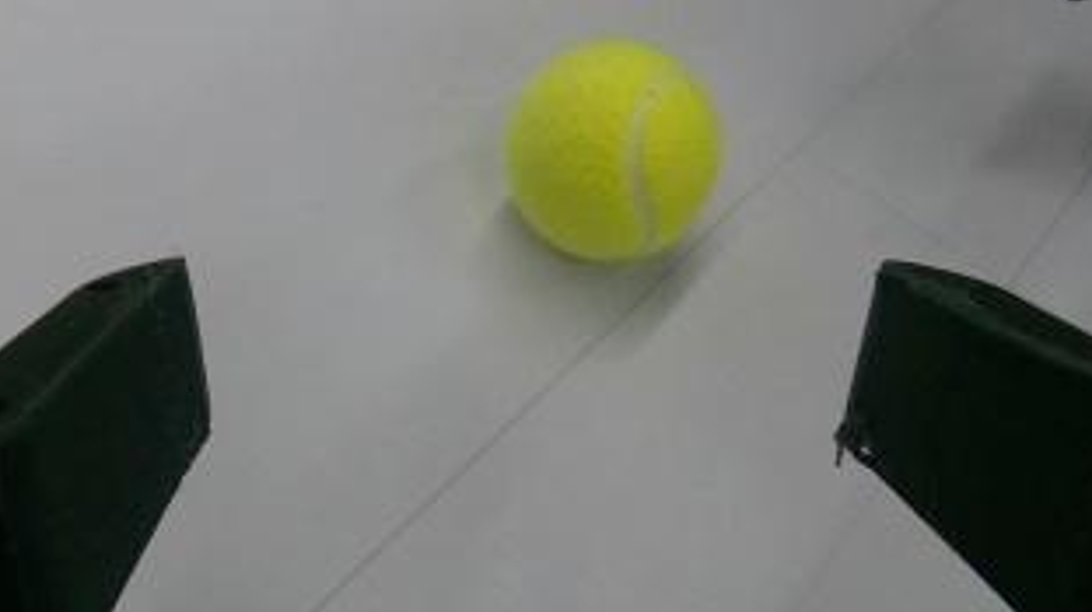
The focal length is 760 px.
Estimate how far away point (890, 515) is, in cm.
22.0
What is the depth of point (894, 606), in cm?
20.5
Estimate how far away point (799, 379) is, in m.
0.242
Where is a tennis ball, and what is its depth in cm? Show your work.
Position in the image: (617, 131)
Opposite edges: (614, 43), (614, 257)
Span in the image = 257 - 43 = 214 px
Actual span ≈ 6.1 cm
Distance from the camera = focal length × actual span / span in the image = 760 × 6.1 / 214 = 21.7 cm
